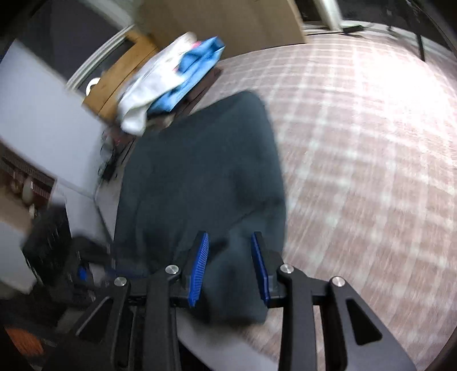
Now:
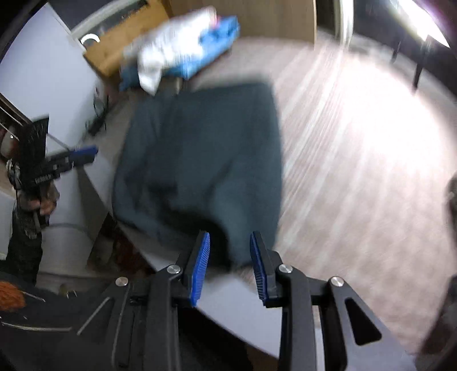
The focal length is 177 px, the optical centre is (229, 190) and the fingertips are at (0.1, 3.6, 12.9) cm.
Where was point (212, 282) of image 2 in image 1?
[217, 340]
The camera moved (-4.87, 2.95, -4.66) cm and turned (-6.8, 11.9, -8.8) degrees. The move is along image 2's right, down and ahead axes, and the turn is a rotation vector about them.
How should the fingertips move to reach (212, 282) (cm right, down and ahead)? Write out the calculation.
In image 1: (217, 340)
Lens distortion: too large to triangulate
Depth by eye ~ 20.3 cm
Right of the camera ~ -2.2 cm
Down from the camera ~ 11.7 cm
From the fingertips = (right, down, depth) - fingertips = (-2.2, 11.7, 20.3) - (0.1, 3.6, 12.9) = (-2.3, 8.1, 7.4) cm
Is that point where the fingertips would close? no
